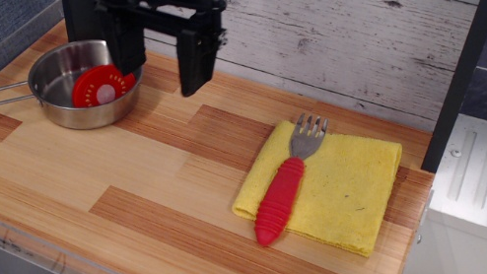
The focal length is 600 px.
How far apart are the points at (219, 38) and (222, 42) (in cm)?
0.6
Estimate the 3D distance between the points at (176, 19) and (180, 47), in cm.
2.2
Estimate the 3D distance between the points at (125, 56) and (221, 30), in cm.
8.2
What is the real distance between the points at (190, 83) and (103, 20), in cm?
7.3
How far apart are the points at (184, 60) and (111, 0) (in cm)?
6.6
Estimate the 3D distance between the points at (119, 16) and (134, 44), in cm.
3.0
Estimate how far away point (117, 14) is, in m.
0.395
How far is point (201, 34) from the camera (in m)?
0.367
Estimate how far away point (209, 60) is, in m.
0.399
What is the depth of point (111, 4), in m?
0.393
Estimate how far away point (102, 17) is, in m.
0.395
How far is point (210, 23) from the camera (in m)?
0.364
